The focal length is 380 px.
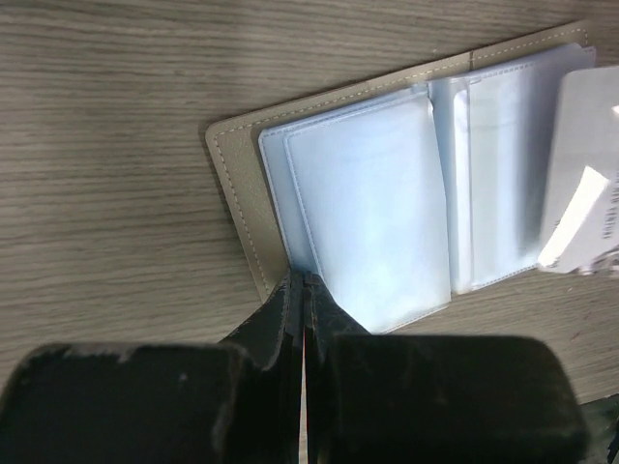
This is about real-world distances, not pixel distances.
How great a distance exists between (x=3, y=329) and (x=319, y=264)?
11.1 centimetres

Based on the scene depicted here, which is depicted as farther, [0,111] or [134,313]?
[134,313]

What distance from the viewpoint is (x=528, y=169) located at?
15.4 cm

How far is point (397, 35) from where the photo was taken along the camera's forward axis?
0.13m

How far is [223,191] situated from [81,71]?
5.4cm

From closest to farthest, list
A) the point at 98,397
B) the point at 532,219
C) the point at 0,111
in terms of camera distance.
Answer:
the point at 98,397 → the point at 0,111 → the point at 532,219

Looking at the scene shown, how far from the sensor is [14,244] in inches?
4.67

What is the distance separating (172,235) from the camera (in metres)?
0.13

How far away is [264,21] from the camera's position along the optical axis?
4.61 inches

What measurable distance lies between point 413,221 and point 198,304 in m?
0.09

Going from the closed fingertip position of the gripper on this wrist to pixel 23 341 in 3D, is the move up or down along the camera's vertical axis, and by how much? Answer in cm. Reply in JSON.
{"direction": "down", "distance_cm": 1.9}

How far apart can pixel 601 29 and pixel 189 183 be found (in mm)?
179

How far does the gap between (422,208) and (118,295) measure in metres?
0.12

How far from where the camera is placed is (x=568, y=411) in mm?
30

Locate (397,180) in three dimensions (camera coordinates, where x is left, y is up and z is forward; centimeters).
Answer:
(-3.2, 2.0, 14.0)

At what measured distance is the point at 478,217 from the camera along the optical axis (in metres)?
0.15

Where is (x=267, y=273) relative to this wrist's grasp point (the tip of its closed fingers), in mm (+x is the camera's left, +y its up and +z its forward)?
(14, 3, 2)

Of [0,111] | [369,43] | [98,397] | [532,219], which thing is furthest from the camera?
[532,219]

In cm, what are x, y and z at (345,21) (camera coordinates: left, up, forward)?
(-1.2, 7.0, 12.4)

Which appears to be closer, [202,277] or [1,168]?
[1,168]

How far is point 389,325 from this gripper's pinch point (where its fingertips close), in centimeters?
4.5

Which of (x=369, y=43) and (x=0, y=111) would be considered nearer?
(x=0, y=111)

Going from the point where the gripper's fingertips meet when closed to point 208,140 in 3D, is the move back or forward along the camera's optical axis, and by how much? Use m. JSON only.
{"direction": "back", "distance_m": 0.024}

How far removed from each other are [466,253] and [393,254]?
3.5 centimetres

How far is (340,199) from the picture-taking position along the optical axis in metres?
0.14

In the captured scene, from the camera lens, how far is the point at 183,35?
112mm

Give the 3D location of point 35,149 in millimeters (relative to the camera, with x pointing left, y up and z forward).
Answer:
(81, 25, 111)
